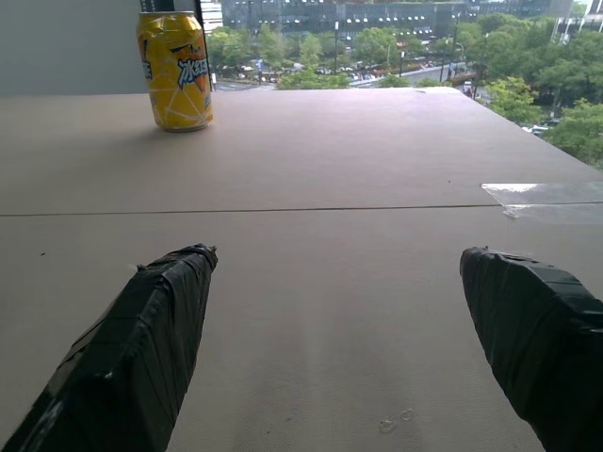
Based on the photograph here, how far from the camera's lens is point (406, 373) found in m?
0.144

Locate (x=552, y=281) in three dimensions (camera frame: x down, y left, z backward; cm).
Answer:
(1.1, -5.0, -7.1)

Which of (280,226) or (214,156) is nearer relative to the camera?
(280,226)

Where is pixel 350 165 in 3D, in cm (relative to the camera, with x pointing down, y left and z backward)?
(-5.5, -5.0, -34.1)

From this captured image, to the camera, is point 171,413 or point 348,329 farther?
point 348,329

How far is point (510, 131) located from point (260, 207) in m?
0.326

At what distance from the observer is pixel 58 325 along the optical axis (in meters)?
0.172

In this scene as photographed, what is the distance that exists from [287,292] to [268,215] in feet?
0.275

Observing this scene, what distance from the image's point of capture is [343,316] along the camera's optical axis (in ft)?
0.565

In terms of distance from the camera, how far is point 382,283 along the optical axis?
0.192 metres

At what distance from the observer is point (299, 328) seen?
0.547 feet

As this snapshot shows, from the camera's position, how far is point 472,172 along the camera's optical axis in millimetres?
319

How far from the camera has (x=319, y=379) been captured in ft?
0.471

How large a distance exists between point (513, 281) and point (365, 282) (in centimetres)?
11.8

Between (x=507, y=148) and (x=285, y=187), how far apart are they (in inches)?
9.49

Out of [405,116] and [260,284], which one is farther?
[405,116]

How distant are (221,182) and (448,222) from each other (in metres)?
0.180

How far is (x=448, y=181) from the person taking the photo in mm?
304

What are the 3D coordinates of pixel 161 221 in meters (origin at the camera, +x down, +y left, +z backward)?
(-0.002, 0.092, -0.254)

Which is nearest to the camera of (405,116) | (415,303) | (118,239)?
(415,303)

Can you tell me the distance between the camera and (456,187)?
0.293 metres

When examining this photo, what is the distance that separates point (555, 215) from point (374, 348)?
0.184 metres

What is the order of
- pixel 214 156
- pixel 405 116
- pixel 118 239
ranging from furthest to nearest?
pixel 405 116 → pixel 214 156 → pixel 118 239
